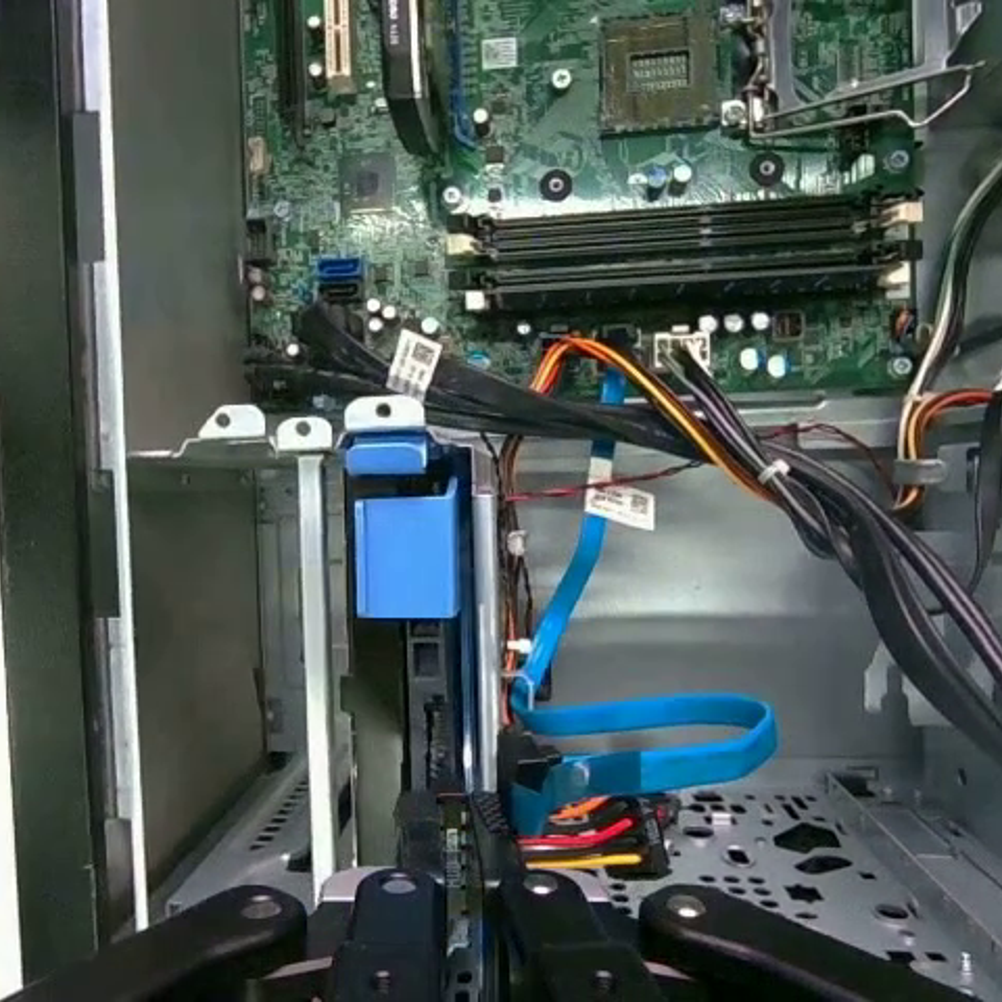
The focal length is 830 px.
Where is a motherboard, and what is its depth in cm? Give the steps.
Position in the image: (497, 178)
Endpoints: (249, 196), (915, 196)
Size in pixels = 915 - 249 = 666 px
Actual size ≈ 24.3 cm
Distance from the camera = focal length · actual size / size in pixels = 830 · 24.3 / 666 = 30.3 cm
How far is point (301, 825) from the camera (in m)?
0.26
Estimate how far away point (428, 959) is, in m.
0.09
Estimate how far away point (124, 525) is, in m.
0.18
